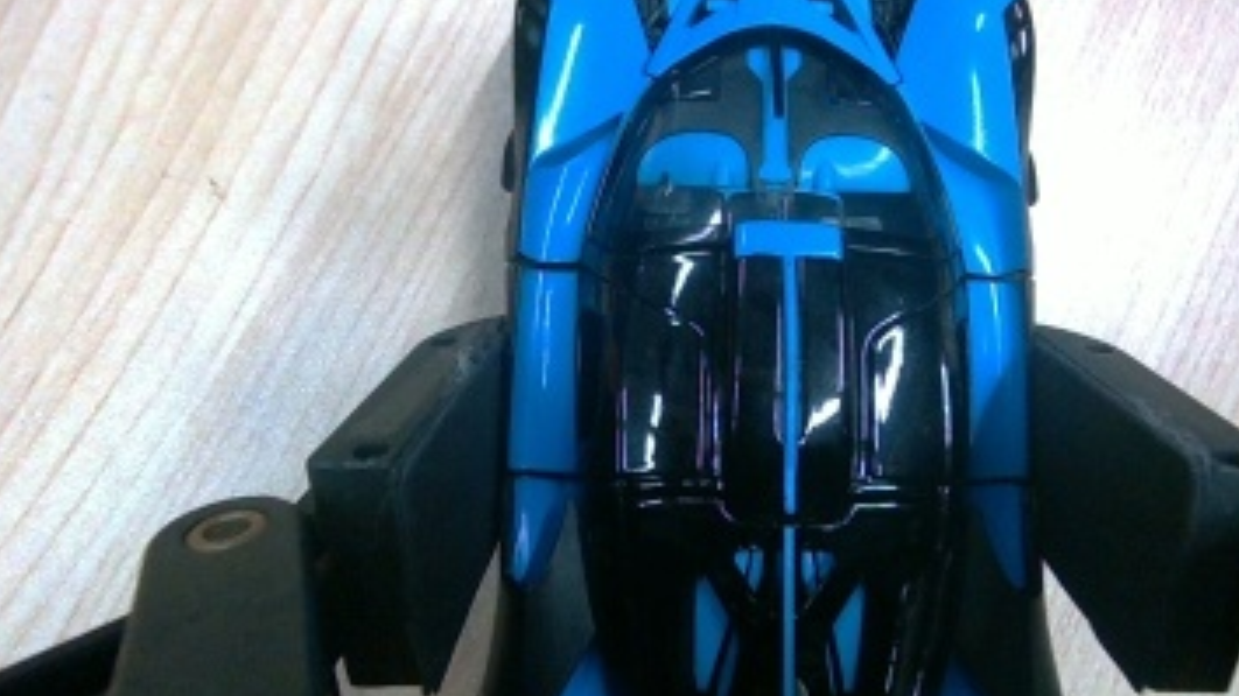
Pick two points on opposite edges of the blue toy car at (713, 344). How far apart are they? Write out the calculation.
Physical size: about 5.6 cm
Edge pixels: (516, 344), (1027, 344)
Size in the image = 1027 - 516 = 511 px
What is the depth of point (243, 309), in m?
0.11
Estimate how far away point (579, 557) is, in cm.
8.0
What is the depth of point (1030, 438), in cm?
8.4
